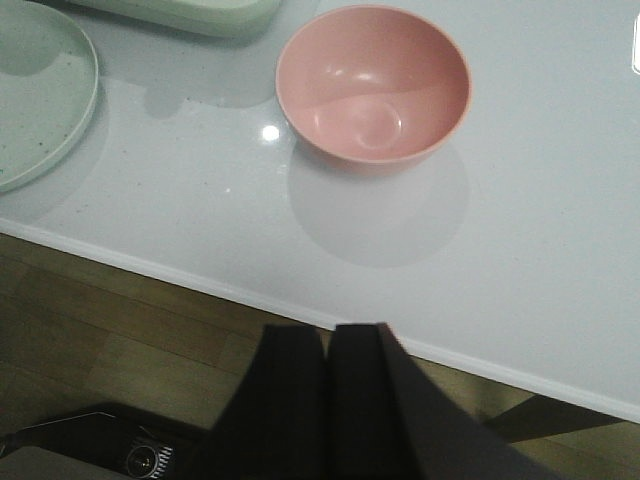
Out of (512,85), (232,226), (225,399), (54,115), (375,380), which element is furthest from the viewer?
(225,399)

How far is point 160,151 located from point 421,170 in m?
0.200

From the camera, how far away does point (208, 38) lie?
1.383 feet

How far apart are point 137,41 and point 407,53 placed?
225 millimetres

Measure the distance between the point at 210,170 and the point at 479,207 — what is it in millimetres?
202

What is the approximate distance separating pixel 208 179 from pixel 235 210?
0.033 metres

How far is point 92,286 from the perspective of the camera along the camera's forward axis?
1137 millimetres

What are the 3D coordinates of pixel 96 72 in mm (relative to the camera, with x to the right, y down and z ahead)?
(-167, -118, 376)

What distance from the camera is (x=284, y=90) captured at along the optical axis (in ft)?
1.095

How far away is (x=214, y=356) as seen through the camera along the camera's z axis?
1.076 meters

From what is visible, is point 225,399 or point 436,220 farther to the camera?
point 225,399

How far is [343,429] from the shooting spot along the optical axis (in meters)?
0.078

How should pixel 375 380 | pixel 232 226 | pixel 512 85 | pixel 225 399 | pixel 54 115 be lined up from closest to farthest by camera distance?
1. pixel 375 380
2. pixel 232 226
3. pixel 54 115
4. pixel 512 85
5. pixel 225 399

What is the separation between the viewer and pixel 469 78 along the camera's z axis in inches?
13.39

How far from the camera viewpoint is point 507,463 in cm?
6.6

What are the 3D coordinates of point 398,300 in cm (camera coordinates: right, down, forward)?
(5.5, 4.9, 33.4)

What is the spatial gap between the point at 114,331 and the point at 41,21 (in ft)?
2.719

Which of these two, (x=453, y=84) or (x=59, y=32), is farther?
(x=59, y=32)

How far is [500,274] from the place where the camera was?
0.342m

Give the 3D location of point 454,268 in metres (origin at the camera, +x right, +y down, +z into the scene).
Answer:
(0.096, 0.028, 0.344)

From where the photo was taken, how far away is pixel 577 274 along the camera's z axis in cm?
34.3

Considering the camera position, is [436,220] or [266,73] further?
[266,73]

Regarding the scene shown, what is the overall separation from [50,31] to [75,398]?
2.876ft
